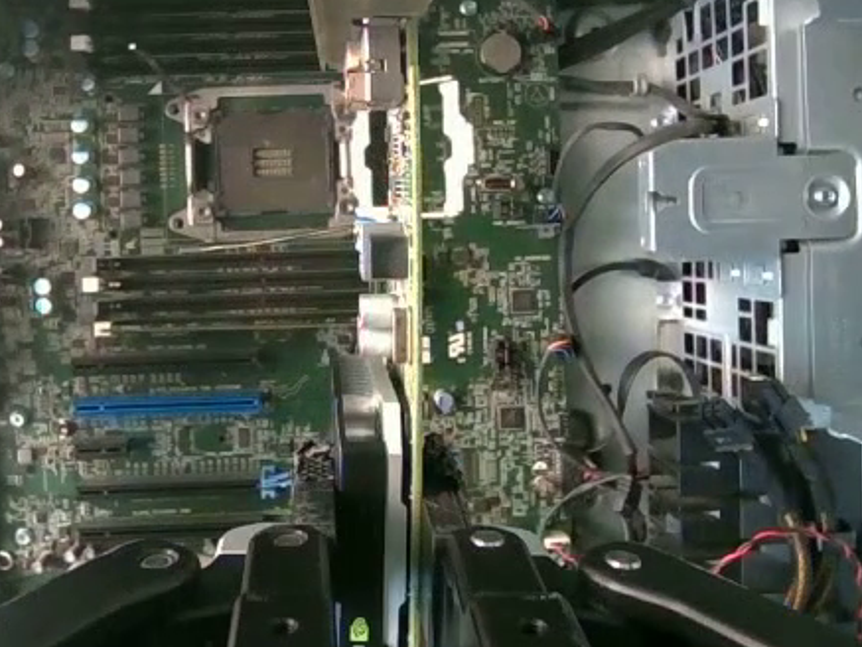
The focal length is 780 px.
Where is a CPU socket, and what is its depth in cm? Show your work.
Position in the image: (265, 150)
Edges: (183, 166), (349, 159)
Apparent span = sqrt((349 - 183)^2 + (166 - 159)^2) = 166 px
Physical span: about 8.0 cm
Distance = focal length * physical span / apparent span = 780 * 8.0 / 166 = 37.6 cm
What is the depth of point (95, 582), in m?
0.093
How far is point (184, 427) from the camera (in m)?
0.383
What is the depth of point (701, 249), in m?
0.310
